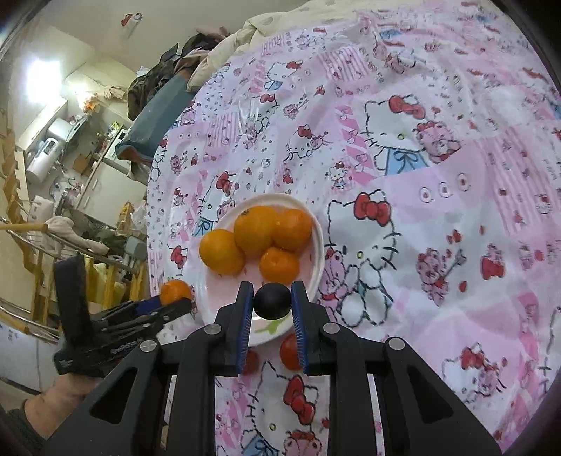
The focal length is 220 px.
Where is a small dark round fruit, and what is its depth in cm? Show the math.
Location: (272, 302)
Opposite edges: (272, 282), (272, 320)
Apparent span = 320 - 282 = 38 px
Real span ≈ 2.1 cm
Depth = focal length × real span / apparent span = 220 × 2.1 / 38 = 12.2 cm
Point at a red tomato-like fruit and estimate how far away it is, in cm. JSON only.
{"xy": [289, 351], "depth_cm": 18.5}
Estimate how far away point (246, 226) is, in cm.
25.0
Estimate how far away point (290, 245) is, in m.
0.23
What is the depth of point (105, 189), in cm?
189.8
